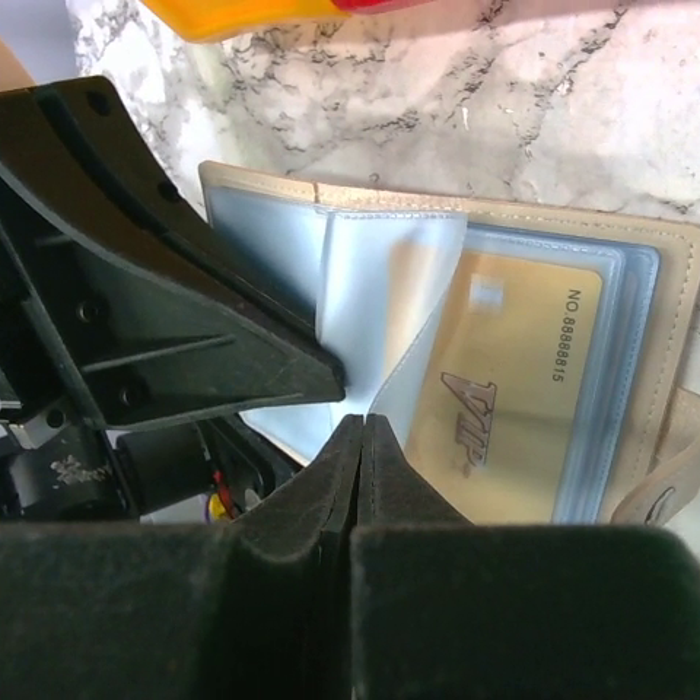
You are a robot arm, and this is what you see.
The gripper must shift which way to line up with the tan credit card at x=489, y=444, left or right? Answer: right
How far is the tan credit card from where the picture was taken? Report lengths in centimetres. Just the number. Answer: 19.4
